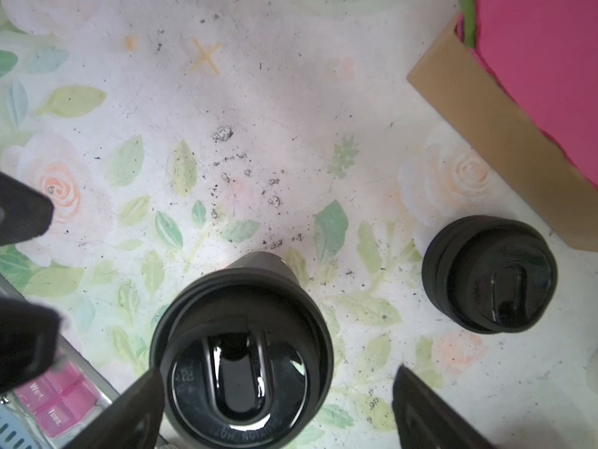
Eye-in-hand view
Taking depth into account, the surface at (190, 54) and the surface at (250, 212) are 13.3cm apart.
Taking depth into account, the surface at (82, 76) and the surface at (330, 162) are 22.5cm apart.
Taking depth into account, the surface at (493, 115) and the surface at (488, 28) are 5.0cm apart.
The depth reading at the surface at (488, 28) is 16.8cm.
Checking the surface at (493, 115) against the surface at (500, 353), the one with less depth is the surface at (493, 115).
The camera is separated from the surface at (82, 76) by 20.6cm.
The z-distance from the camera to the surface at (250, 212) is 22.4cm.
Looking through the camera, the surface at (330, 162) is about 22.4cm away.
